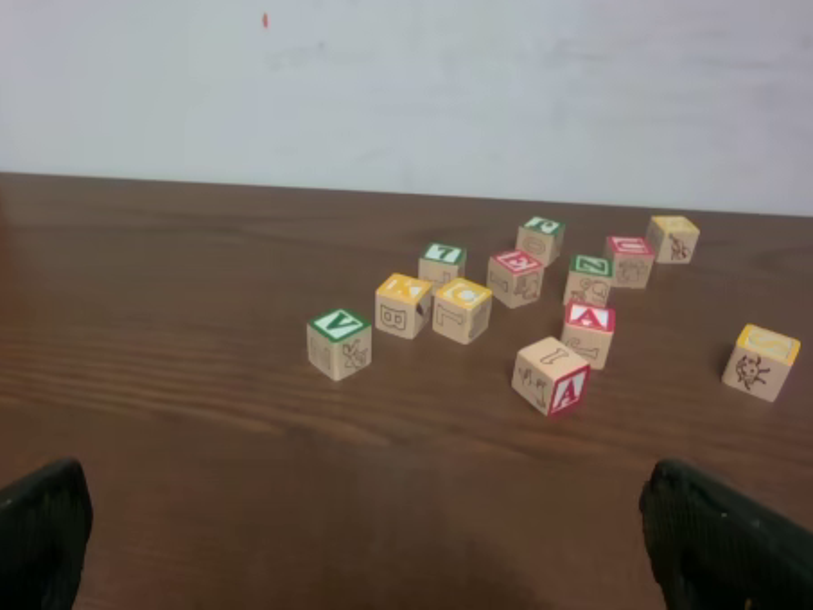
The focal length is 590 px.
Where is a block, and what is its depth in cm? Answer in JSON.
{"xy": [758, 368], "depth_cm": 34.3}
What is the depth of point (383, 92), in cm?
57.1
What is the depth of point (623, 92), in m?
0.54
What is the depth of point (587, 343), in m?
0.36
